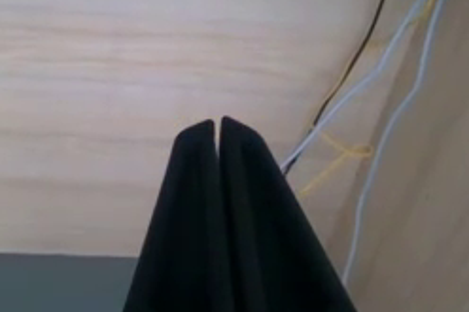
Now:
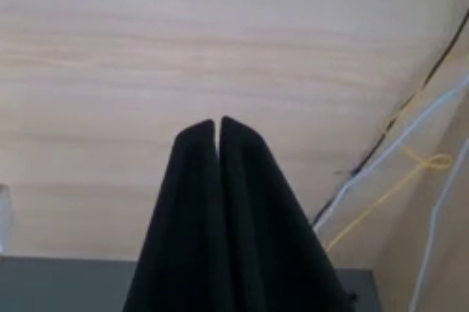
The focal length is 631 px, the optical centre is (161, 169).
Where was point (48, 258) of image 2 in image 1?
out of view
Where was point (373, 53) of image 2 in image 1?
[293, 44]
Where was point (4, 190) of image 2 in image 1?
out of view
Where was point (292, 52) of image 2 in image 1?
[212, 43]
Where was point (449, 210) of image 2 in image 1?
[378, 200]
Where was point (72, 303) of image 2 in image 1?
[14, 297]
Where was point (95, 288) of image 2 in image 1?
[38, 281]
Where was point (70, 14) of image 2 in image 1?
out of view
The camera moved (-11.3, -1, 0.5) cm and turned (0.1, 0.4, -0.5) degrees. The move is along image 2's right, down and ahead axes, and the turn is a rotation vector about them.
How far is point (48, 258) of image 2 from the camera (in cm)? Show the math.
In image 1: out of view, so can't triangulate
Depth ≈ 117.1 cm
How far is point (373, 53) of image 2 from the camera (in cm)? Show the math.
In image 1: (293, 44)
Lens distortion: small
Corrected for the turn = (293, 44) rotated by (-0.1, -0.4, 0.5) degrees = (289, 46)
Disparity in x = 289 - 373 = -84 px
Pixels from centre = 289 - 161 = 128 px
Depth = (focal length * move right - pixels from centre * move ahead) / disparity = (631 * (-11.3) - 128 * 0.5) / (-84) = (-7130.3 - 64) / (-84) = -7194.3 / (-84) = 85.6 cm
